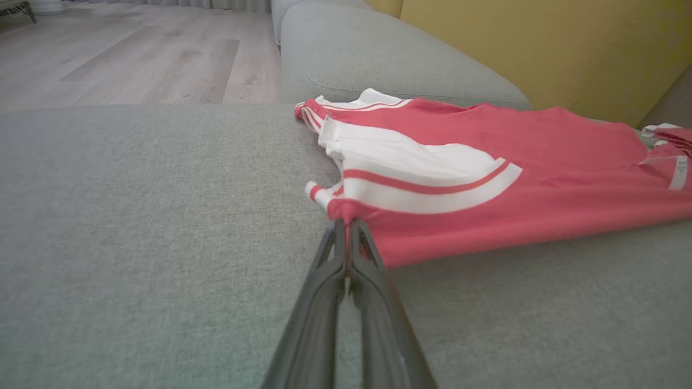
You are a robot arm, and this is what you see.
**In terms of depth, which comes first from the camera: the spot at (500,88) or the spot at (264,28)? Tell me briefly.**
Looks like the spot at (500,88).

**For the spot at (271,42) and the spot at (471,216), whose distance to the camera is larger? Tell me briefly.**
The spot at (271,42) sits farther back.

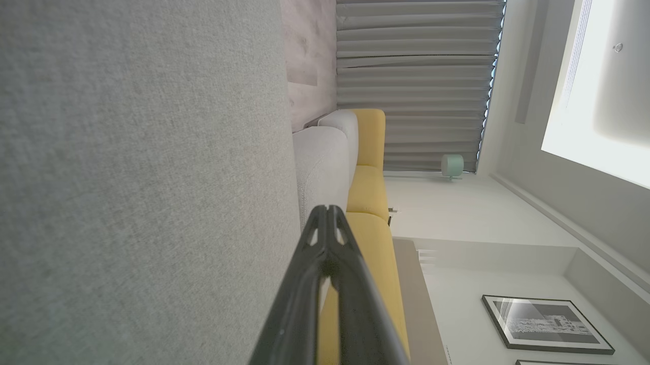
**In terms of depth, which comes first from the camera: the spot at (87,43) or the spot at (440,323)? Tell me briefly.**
Looks like the spot at (87,43).

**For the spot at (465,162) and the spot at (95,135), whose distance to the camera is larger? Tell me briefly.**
The spot at (465,162) sits farther back.

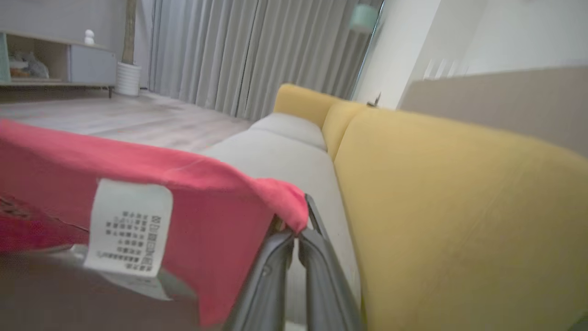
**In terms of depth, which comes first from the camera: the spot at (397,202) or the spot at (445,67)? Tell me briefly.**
Looks like the spot at (397,202).

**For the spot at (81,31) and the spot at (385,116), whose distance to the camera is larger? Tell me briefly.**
The spot at (81,31) sits farther back.

